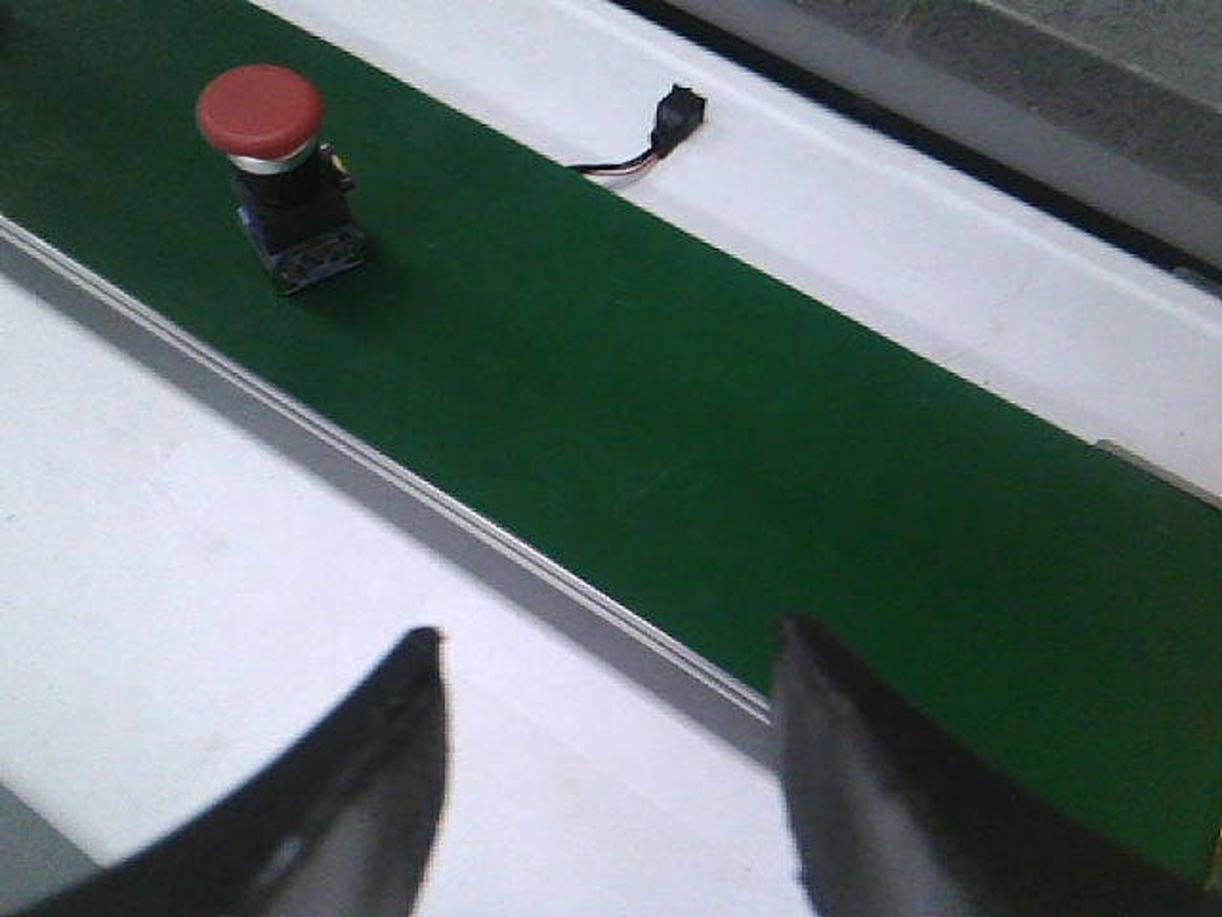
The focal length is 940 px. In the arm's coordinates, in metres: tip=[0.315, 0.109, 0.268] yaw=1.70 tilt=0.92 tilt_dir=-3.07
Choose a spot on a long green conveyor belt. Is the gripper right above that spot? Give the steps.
Long green conveyor belt: at (697, 438)
Where the gripper would land: (589, 884)
Offset right in the picture ≈ 0.038 m
Offset up in the picture ≈ 0.140 m
Picture right, in the arm's axes = (cos(yaw), sin(yaw)) = (cos(1.70), sin(1.70)) = (-0.129, 0.992)
Picture up, in the arm's axes = (-sin(yaw), cos(yaw)) = (-0.992, -0.129)
Move = offset right * picture right + offset up * picture up = 0.038 * (-0.129, 0.992) + 0.140 * (-0.992, -0.129) = (-0.144, 0.020) m
New position = tip + move = (0.315, 0.109) + (-0.144, 0.020) = (0.171, 0.129) m
Distance to move = sqrt((-0.144)^2 + 0.020^2) = 0.145 m
Lined up (within 0.02 m)? 0.145 >= 0.02, so no
